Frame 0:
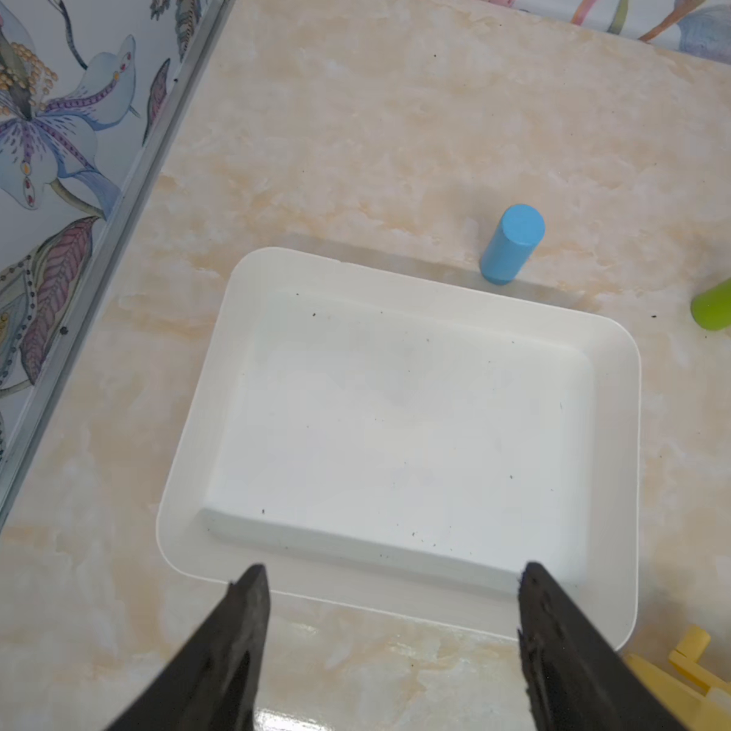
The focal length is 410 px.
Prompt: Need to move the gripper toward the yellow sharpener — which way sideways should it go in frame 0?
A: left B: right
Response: B

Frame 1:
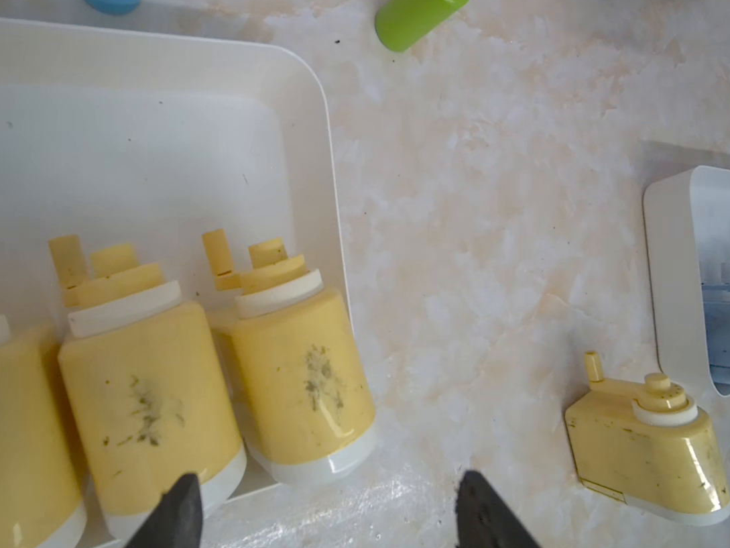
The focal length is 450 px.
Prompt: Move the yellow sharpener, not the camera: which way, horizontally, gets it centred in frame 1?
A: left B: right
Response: A

